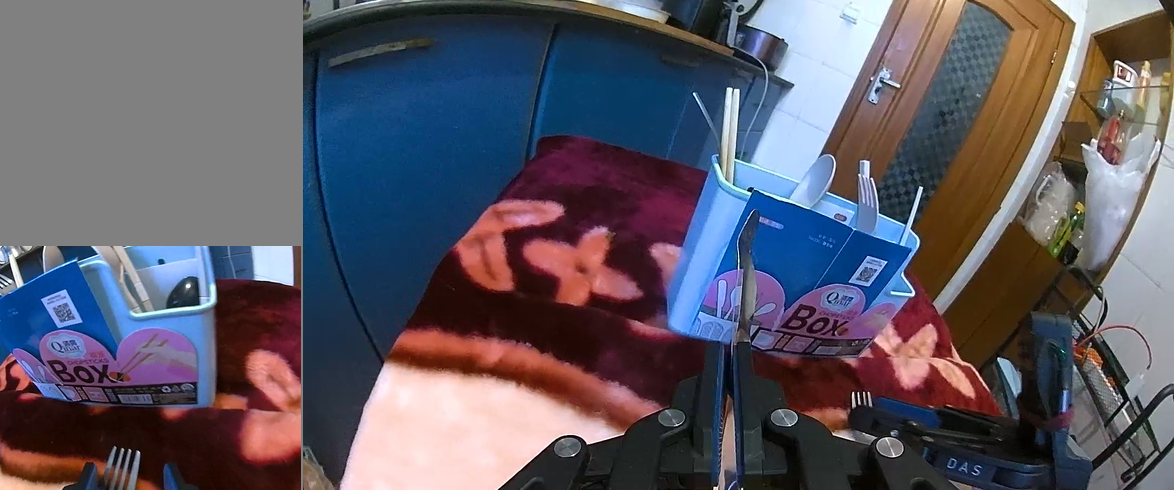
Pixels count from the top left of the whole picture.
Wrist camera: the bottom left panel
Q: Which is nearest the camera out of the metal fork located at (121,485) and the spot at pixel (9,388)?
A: the metal fork located at (121,485)
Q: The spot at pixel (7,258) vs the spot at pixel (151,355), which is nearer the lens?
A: the spot at pixel (151,355)
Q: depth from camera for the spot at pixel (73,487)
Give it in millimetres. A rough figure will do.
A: 80 mm
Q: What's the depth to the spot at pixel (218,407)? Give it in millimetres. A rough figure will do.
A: 166 mm
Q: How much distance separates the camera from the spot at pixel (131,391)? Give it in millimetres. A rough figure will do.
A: 152 mm
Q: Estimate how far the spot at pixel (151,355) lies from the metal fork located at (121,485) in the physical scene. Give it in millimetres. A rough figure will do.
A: 81 mm
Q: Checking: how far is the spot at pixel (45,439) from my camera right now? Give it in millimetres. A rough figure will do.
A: 152 mm
